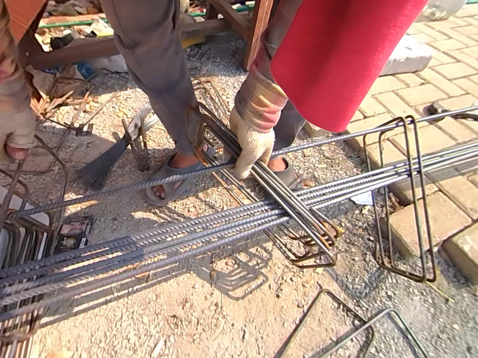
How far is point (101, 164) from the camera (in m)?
0.67
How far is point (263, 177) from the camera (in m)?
0.38
